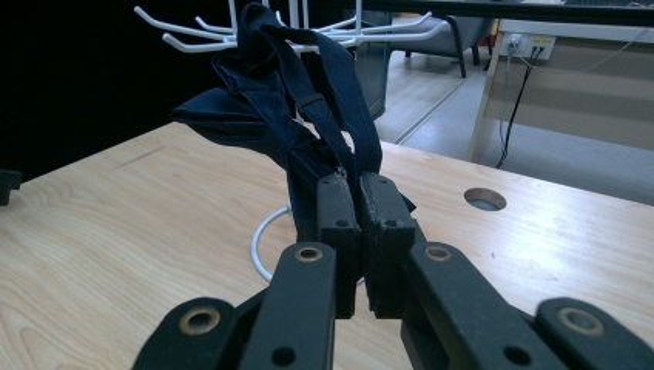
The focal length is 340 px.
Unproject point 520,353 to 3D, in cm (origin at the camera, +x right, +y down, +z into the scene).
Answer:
(2.8, 2.4, 4.8)

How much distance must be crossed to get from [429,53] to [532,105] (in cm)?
188.7

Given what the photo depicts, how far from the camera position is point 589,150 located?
5.987ft

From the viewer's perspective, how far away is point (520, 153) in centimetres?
181.6

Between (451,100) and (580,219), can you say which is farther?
(451,100)

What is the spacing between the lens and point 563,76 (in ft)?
3.925

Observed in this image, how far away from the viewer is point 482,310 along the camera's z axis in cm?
5.5

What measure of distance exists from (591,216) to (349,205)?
16.57 inches

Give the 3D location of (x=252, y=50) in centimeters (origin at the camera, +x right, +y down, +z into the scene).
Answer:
(-3.1, -5.6, 14.0)

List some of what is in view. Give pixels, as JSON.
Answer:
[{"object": "dark blue bow tie", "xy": [286, 99]}]

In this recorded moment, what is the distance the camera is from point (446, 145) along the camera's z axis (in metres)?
1.880

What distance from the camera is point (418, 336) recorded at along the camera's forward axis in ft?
0.235

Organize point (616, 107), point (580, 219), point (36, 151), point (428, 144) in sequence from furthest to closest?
point (428, 144) > point (616, 107) > point (36, 151) > point (580, 219)

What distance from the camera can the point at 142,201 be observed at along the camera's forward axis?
0.419m

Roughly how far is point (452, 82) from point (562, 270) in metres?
2.788

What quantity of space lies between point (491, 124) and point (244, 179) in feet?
4.576

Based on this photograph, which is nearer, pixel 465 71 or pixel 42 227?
pixel 42 227

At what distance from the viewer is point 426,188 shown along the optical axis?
0.433 m
